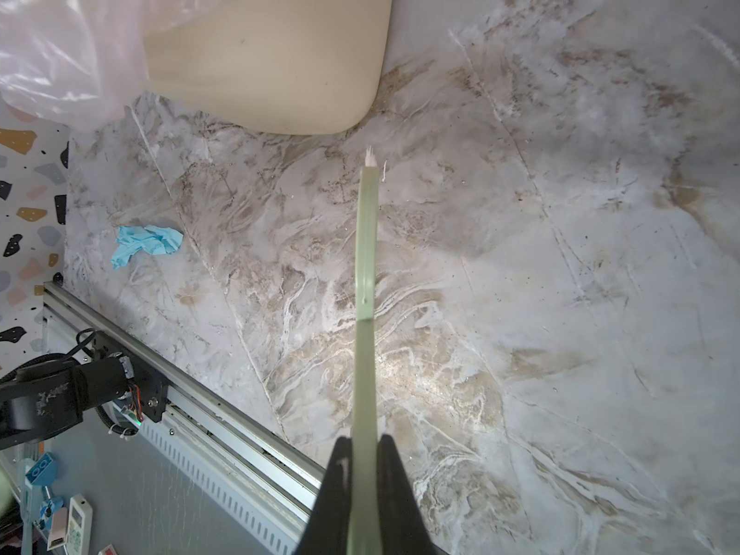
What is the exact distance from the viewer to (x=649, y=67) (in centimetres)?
21.1

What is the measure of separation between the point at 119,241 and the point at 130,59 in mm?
465

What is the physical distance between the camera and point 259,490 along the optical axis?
1.297 feet

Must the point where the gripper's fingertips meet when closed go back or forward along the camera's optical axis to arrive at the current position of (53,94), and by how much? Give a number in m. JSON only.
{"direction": "forward", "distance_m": 0.018}

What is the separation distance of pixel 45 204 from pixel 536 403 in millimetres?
867

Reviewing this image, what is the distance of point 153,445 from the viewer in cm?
49.1

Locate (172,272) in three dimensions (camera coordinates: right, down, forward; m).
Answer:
(-0.285, -0.007, 0.444)

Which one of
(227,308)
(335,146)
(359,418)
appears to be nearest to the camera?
(359,418)

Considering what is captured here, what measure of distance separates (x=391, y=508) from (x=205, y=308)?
1.371 ft

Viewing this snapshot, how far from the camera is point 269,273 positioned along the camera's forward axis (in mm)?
365

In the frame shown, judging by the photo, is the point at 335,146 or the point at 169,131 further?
the point at 169,131

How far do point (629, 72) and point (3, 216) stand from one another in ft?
2.97

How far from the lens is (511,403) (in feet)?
0.86

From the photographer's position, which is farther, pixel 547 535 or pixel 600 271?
pixel 547 535

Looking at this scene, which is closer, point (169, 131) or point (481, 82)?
point (481, 82)

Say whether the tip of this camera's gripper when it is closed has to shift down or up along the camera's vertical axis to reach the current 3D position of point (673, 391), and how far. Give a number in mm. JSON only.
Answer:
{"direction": "down", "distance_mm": 23}

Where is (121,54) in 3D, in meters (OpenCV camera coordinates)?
(-0.091, -0.076, 0.111)

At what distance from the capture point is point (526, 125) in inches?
9.58

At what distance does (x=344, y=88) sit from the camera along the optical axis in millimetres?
243

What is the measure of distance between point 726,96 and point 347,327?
1.038 ft

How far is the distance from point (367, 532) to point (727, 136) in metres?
0.29

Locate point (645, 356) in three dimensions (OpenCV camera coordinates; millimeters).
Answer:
(193, 52, 223)

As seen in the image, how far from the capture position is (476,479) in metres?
0.28

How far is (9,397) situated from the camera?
356 mm

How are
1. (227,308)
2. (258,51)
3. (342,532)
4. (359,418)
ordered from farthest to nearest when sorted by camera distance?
(227,308)
(258,51)
(359,418)
(342,532)

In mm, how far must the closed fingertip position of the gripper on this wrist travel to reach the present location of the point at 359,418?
10

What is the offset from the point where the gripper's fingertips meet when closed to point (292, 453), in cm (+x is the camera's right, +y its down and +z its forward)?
(-9.0, 14.7, 27.7)
